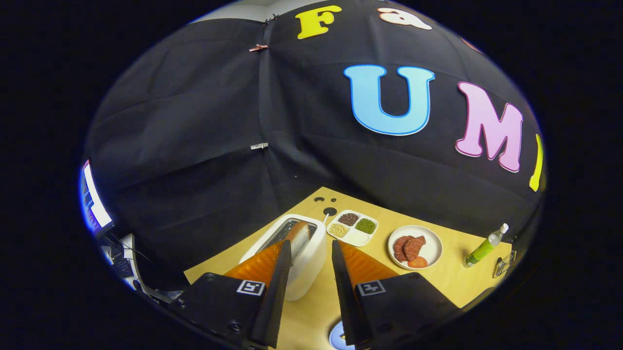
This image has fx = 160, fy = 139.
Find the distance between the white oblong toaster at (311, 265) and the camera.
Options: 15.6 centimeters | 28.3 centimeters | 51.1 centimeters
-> 28.3 centimeters
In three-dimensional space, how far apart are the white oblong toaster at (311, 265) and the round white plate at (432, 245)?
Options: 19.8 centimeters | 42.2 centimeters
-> 42.2 centimeters
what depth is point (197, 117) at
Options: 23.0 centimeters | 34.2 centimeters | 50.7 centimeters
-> 50.7 centimeters
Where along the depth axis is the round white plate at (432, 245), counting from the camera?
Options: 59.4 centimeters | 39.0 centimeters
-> 39.0 centimeters
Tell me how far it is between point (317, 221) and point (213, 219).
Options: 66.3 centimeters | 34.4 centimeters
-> 66.3 centimeters
